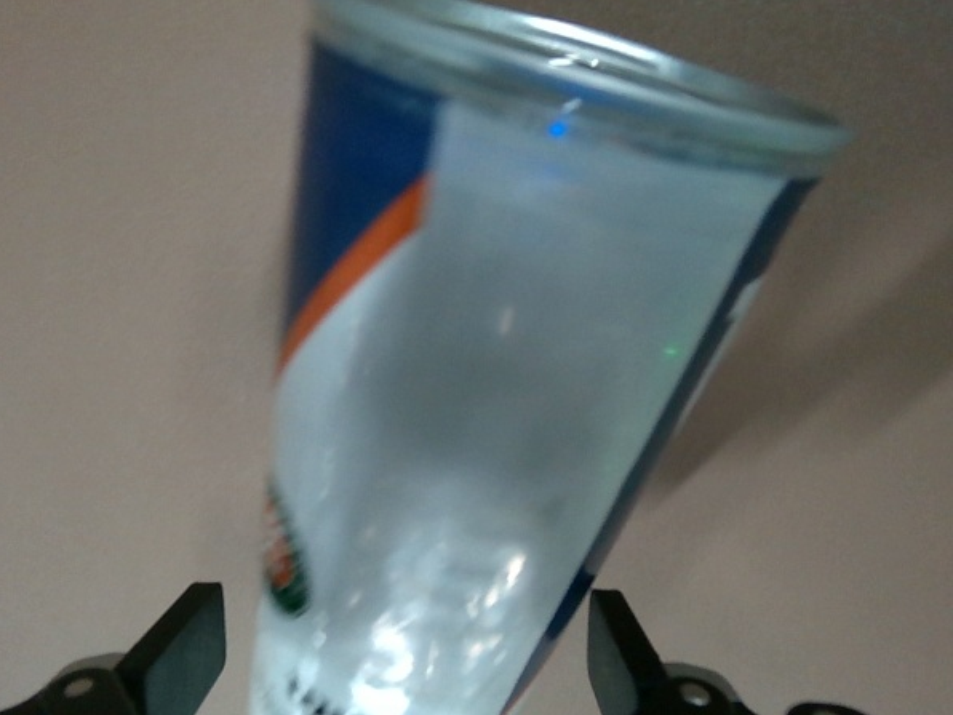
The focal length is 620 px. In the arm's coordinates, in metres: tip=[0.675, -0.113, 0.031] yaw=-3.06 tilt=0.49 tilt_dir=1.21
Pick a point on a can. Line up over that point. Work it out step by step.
Can: at (546, 207)
Going straight down, the gripper lands at: (407, 623)
Offset right in the image ≈ 0.028 m
Offset up in the image ≈ 0.106 m
Image right, in the arm's axes = (cos(yaw), sin(yaw)) = (cos(-3.06), sin(-3.06)) = (-0.997, -0.082)
Image up, in the arm's axes = (-sin(yaw), cos(yaw)) = (0.082, -0.997)
Move = offset right · image right + offset up · image up = 0.028 · (-0.997, -0.082) + 0.106 · (0.082, -0.997) = (-0.019, -0.108) m
Target = tip + move = (0.675, -0.113) + (-0.019, -0.108) = (0.656, -0.221) m
Distance to move = √((-0.019)² + (-0.108)²) = 0.110 m
Lined up already (within 0.02 m)? 0.110 ≥ 0.02, so no
